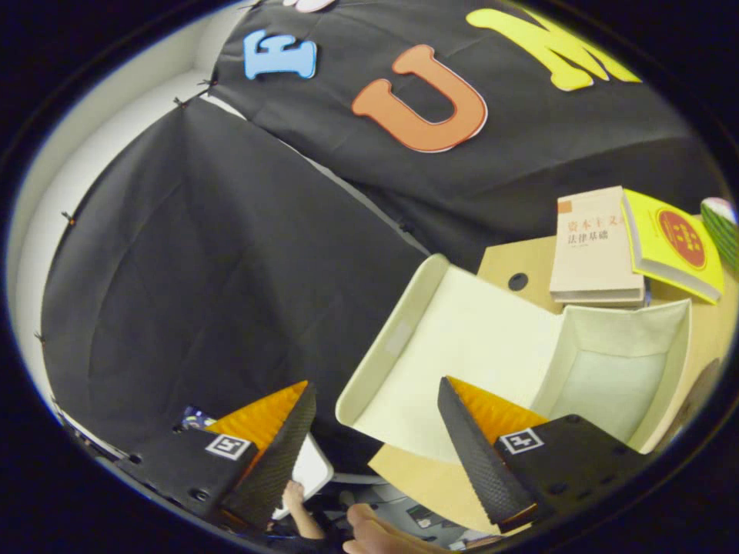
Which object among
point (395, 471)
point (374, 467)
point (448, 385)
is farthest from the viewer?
point (374, 467)

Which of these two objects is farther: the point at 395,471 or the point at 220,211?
the point at 220,211

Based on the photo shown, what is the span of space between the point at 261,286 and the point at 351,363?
1.427ft

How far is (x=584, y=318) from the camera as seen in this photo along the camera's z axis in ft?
0.77

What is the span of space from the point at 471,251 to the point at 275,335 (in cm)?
74.3

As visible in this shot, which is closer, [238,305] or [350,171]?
[238,305]

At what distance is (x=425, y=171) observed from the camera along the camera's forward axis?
66.7 centimetres

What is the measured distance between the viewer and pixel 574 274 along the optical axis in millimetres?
313

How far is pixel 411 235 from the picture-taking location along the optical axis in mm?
933

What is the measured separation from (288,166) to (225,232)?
32.6 cm

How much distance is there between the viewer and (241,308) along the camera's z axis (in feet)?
2.34

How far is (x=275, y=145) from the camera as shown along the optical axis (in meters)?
0.74

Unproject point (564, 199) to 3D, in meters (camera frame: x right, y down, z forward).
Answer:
(0.444, -0.211, 0.424)

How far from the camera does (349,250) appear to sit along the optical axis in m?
0.82

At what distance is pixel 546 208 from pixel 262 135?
96.9 centimetres

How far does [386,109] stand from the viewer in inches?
21.54

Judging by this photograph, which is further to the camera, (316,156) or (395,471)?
(316,156)

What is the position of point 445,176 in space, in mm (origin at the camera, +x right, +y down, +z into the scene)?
(213, -330, 645)

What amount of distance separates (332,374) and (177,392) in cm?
57.6

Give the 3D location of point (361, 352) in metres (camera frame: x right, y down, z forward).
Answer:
(-0.030, 0.309, 0.860)

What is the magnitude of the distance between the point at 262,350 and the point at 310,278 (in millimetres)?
314

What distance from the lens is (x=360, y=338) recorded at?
0.85m

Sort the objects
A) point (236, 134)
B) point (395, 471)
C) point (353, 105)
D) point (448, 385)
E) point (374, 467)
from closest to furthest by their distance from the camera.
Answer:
point (448, 385) → point (395, 471) → point (374, 467) → point (353, 105) → point (236, 134)
